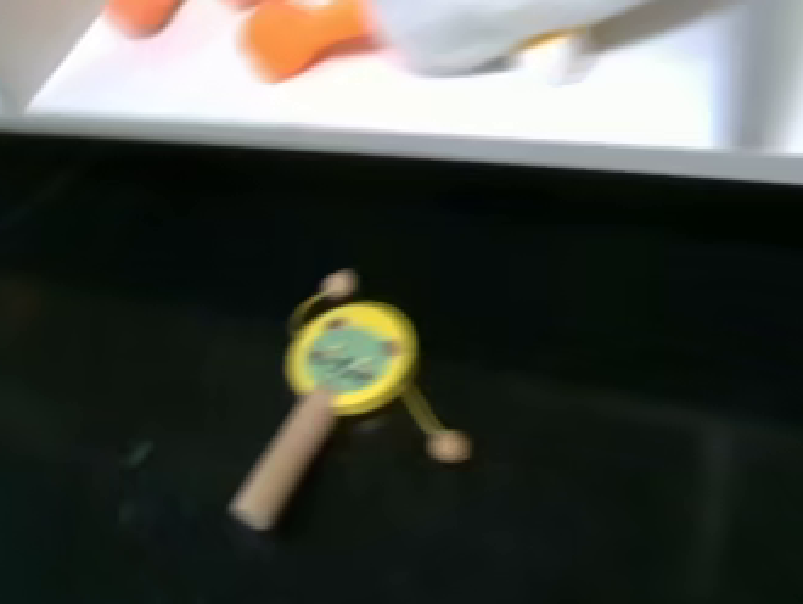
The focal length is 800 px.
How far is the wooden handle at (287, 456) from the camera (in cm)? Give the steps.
Actual size ≈ 6.2 cm
Opposite edges: (246, 524), (328, 389)
Size in pixels = sqrt((328 - 246)^2 + (524 - 389)^2) = 158 px
Distance from the camera = focal length * actual size / size in pixels = 800 * 6.2 / 158 = 31.4 cm
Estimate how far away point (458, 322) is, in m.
0.337
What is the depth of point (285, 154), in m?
0.432
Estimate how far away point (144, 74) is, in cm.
35.5
